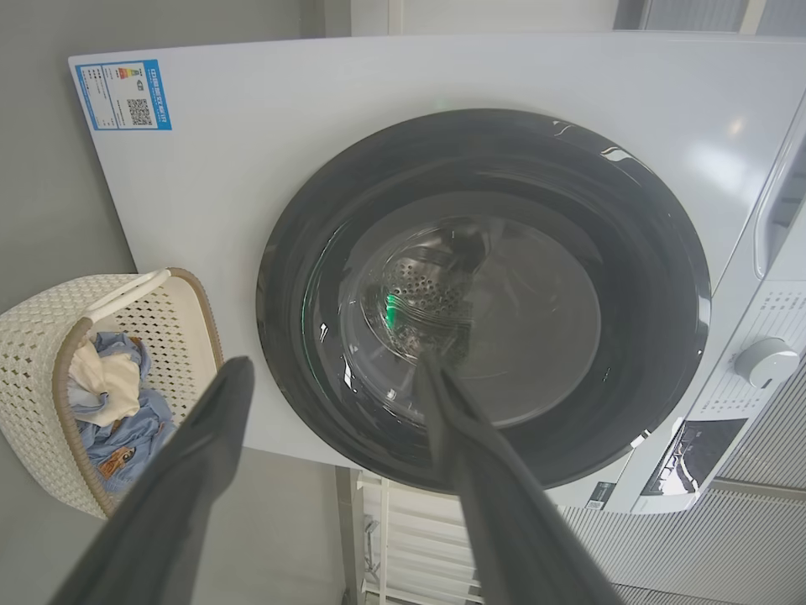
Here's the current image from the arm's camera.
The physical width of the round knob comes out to 5.0 centimeters.
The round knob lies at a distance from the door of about 16.8 centimeters.
